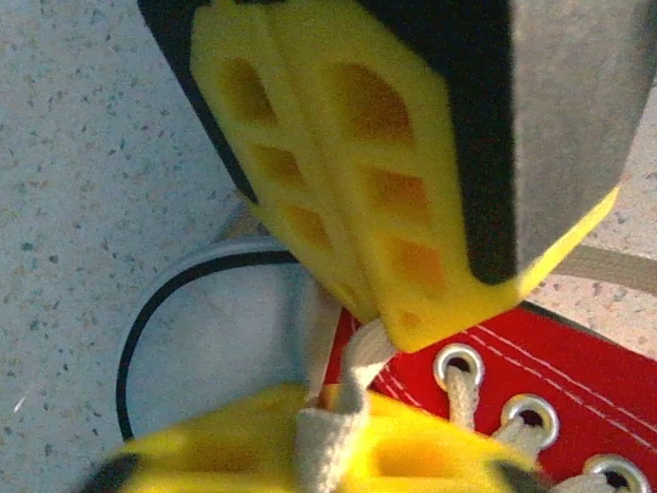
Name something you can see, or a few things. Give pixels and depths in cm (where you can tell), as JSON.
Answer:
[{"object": "white toe cap", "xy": [214, 341], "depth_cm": 9.6}, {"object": "white lace", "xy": [341, 432]}, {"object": "red eyelet rows", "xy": [554, 402], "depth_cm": 8.8}]

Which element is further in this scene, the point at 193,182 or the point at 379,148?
the point at 193,182

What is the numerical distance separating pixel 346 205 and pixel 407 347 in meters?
0.031

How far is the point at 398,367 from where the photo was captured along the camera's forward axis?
9.2cm

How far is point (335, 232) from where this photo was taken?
0.227 ft

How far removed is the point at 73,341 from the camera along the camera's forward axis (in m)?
0.149

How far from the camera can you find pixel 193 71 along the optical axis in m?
0.065

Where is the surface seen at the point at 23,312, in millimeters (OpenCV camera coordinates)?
(-102, 22, 153)

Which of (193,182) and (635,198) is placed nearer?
(635,198)

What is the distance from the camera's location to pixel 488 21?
0.112 ft

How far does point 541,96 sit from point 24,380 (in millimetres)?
170

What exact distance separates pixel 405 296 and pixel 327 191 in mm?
20

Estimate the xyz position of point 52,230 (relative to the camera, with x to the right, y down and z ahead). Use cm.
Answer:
(-9.4, -0.6, 15.6)

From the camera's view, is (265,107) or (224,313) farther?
(224,313)

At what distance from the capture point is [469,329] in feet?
0.305

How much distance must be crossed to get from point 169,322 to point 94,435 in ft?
0.238

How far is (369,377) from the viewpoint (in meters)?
0.087

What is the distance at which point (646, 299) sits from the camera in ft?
0.404
